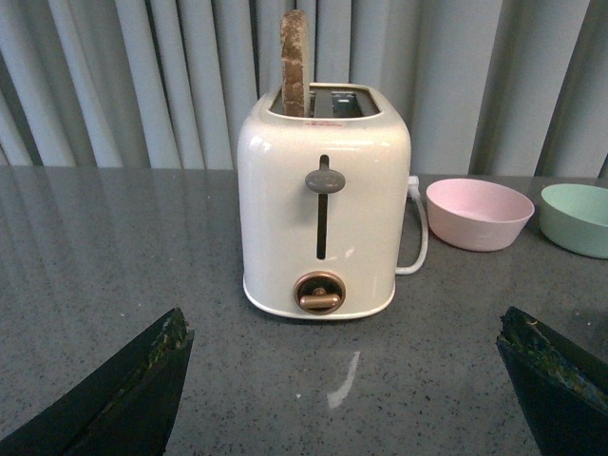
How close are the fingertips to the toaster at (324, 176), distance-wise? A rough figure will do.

13 cm.

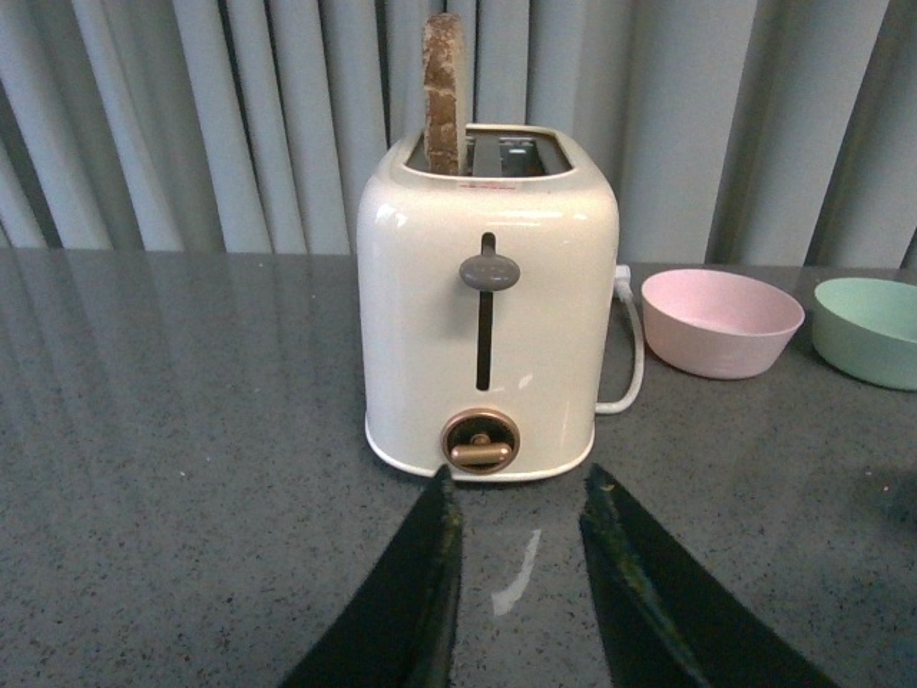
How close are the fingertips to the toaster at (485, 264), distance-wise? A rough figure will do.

13 cm.

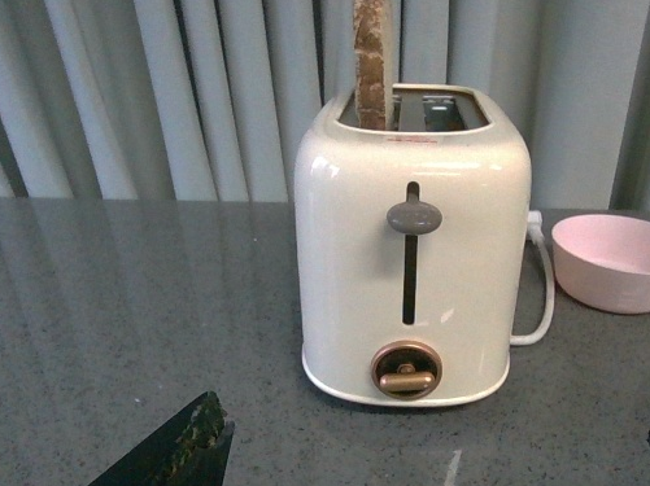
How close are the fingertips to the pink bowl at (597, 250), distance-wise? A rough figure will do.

44 cm.

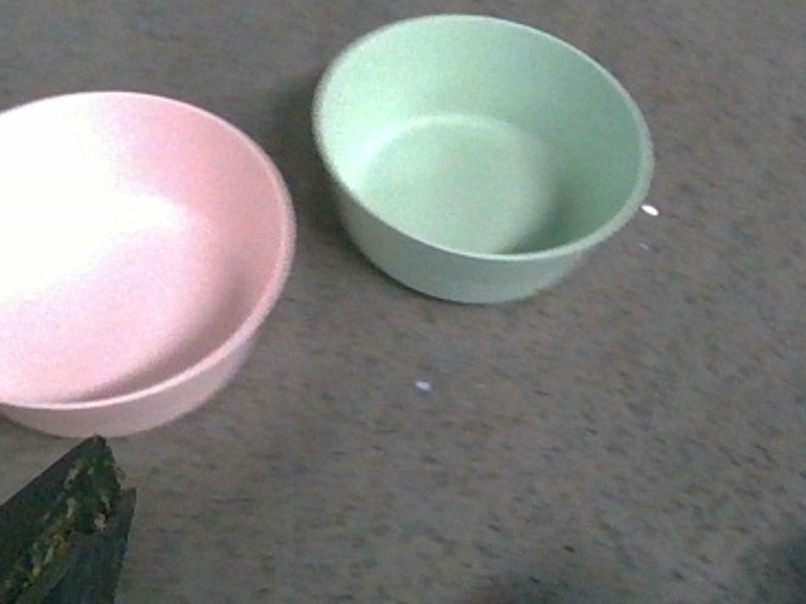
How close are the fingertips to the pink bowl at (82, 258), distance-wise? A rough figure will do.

24 cm.

